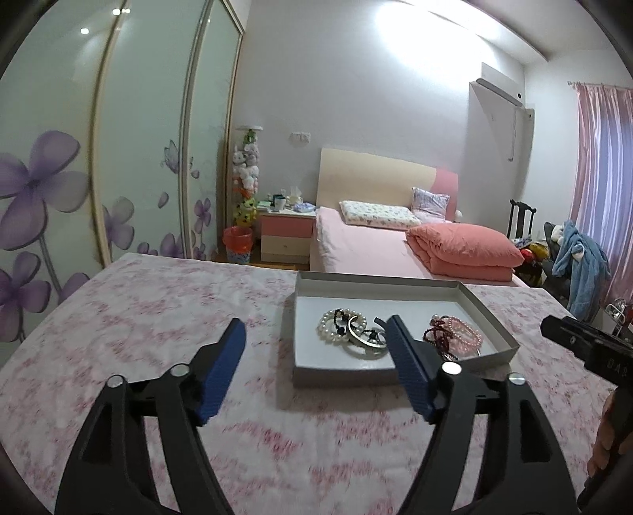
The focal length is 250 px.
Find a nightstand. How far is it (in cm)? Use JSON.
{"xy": [287, 231], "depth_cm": 205.9}
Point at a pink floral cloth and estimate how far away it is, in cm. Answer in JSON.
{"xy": [284, 449], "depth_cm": 16.4}
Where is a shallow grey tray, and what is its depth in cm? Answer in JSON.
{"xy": [381, 303], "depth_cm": 40.2}
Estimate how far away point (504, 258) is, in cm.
116.8
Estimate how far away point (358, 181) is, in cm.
218.6
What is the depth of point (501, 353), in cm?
24.2
